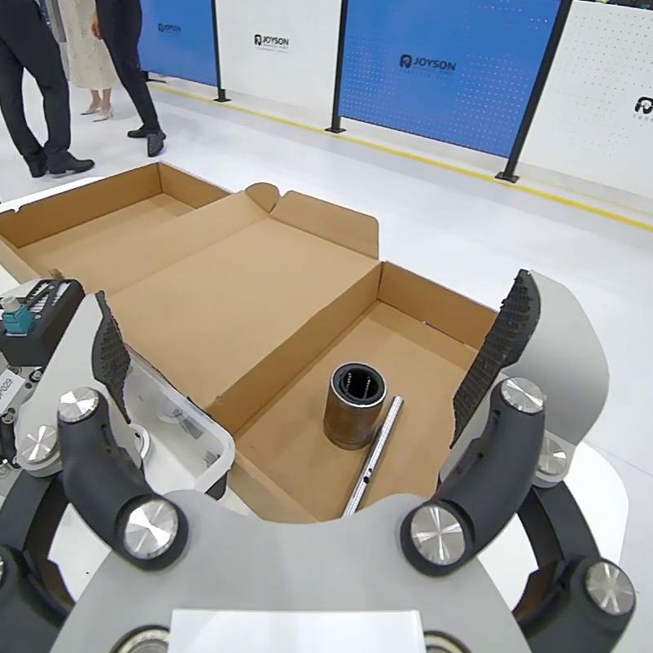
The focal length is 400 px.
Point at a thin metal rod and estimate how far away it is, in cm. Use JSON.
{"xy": [374, 453], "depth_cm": 36.3}
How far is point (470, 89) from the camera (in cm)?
254.0
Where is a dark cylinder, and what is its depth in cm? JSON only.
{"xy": [353, 408], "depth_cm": 33.9}
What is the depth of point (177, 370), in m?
0.372
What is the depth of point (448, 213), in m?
2.162
